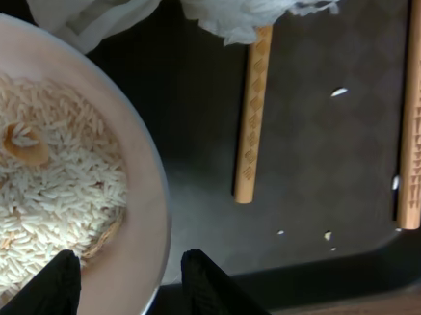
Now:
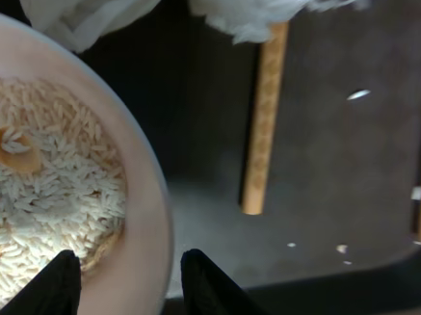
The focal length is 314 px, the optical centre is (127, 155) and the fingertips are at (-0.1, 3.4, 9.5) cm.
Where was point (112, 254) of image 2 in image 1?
[114, 240]
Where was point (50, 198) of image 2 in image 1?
[56, 189]
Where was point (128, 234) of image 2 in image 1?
[129, 222]
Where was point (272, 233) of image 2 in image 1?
[261, 222]
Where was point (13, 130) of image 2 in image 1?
[23, 126]
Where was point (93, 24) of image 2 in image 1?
[97, 28]
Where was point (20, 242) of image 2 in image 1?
[29, 229]
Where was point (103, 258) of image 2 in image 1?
[105, 245]
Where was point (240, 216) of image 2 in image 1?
[232, 205]
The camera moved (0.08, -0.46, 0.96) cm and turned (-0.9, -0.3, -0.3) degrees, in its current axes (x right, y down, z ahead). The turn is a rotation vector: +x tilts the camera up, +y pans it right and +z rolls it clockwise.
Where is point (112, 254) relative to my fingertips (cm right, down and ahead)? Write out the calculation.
Same point in image 1: (114, 240)
Lens distortion: small
Without the rotation = (114, 240) rotated by (0.9, 0.3, 0.3) degrees = (115, 235)
Disparity in y = 235 - 254 = -19 px
Pixels from centre = 235 - 155 = 80 px
Depth = (focal length × move down - pixels from centre × move ahead) / disparity = (314 × (-0.46) - 80 × 0.96) / (-19) = (-144.44 - 76.8) / (-19) = -221.24 / (-19) = 11.6 cm
Right of the camera = (x - centre x) × depth / focal length = (112 - 127) × 11.6 / 314 = -0.6 cm
Down from the camera = (y - centre y) × depth / focal length = (254 - 155) × 11.6 / 314 = 3.7 cm
Offset = (right, down, depth) - fingertips = (-0.6, 3.7, 11.6) - (-0.1, 3.4, 9.5) = (-0.5, 0.3, 2.1) cm
If I closed now, would that point be between the fingertips? no
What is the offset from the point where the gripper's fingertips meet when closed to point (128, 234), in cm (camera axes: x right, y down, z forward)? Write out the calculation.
Same point in image 1: (129, 222)
Lens distortion: small
Without the rotation = (129, 222) rotated by (0.9, 0.3, 0.3) degrees = (130, 217)
Disparity in y = 217 - 234 = -17 px
Pixels from centre = 217 - 155 = 62 px
Depth = (focal length × move down - pixels from centre × move ahead) / disparity = (314 × (-0.46) - 62 × 0.96) / (-17) = (-144.44 - 59.52) / (-17) = -203.96 / (-17) = 12.0 cm
Right of the camera = (x - centre x) × depth / focal length = (128 - 127) × 12.0 / 314 = 0.0 cm
Down from the camera = (y - centre y) × depth / focal length = (234 - 155) × 12.0 / 314 = 3.0 cm
Offset = (right, down, depth) - fingertips = (0.0, 3.0, 12.0) - (-0.1, 3.4, 9.5) = (0.1, -0.4, 2.5) cm
If I closed now, would that point be between the fingertips? no
